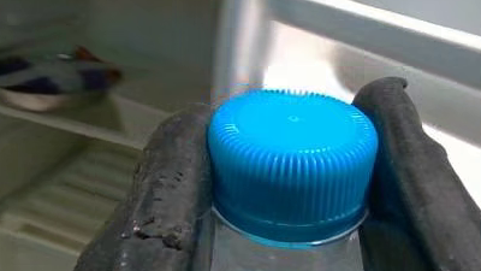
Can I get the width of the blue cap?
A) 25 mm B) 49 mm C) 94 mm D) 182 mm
A
